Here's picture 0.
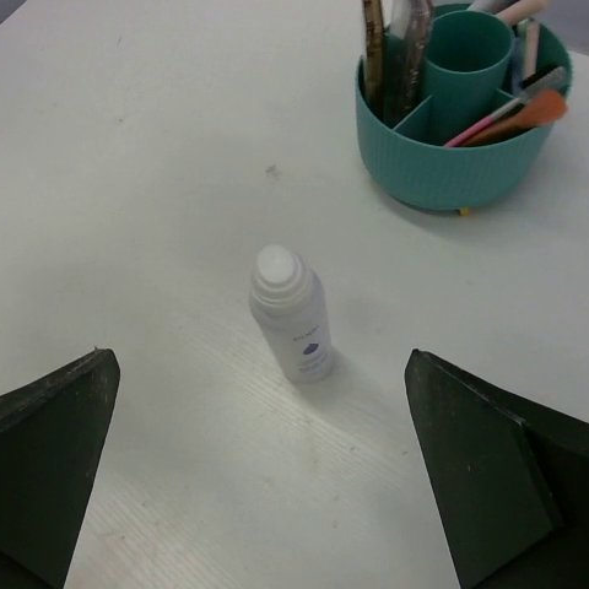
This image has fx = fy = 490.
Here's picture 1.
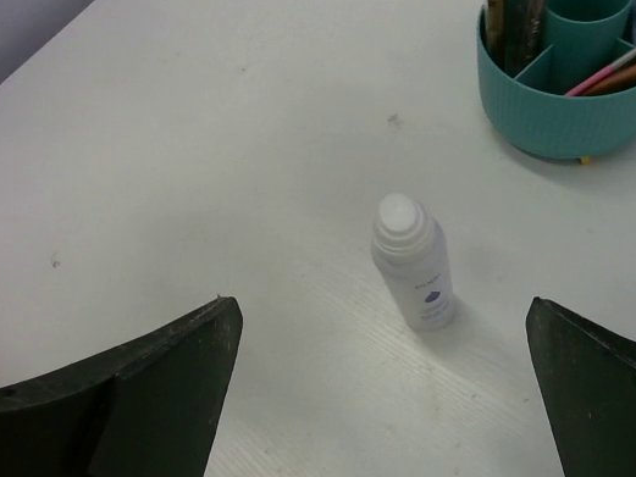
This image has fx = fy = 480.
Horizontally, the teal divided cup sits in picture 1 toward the right.
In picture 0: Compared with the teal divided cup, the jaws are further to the left in the image.
